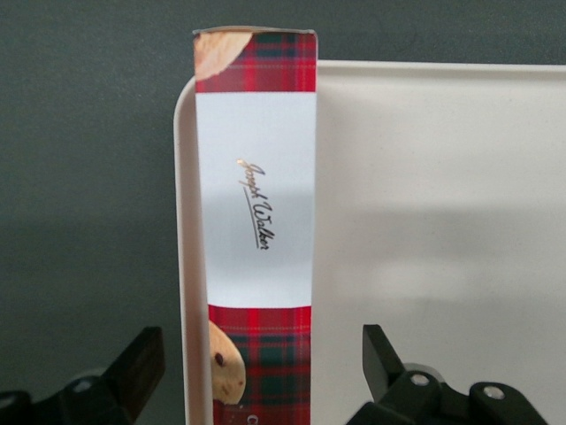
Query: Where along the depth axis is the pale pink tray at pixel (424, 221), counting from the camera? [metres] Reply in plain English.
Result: Roughly 0.199m.
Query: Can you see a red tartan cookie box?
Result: Yes
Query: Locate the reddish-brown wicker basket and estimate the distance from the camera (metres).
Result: I can't tell, because I don't see any reddish-brown wicker basket.
